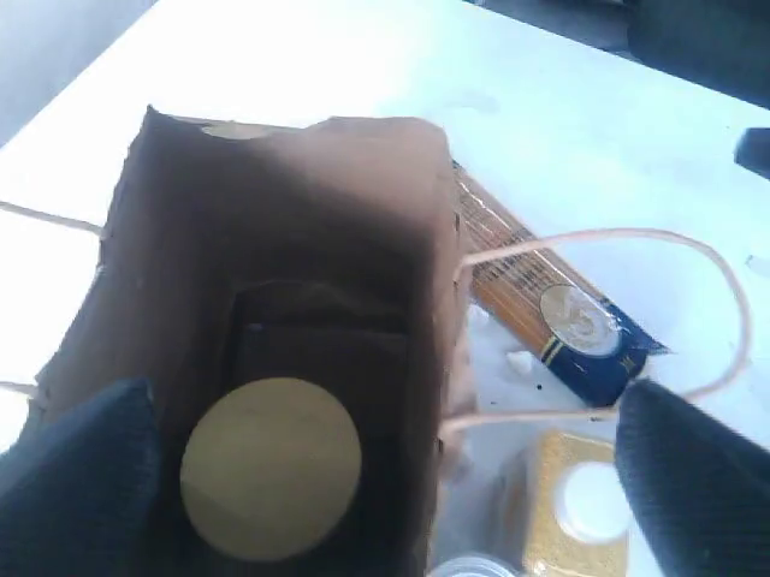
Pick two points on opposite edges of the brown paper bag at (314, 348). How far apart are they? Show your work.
Physical size ≈ 15.1 cm
Edges: (63, 339), (466, 354)
Size in pixels = √((466 - 63)² + (354 - 339)²) = 403 px
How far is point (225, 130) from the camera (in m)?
0.267
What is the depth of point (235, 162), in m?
0.295
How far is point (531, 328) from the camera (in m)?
0.492
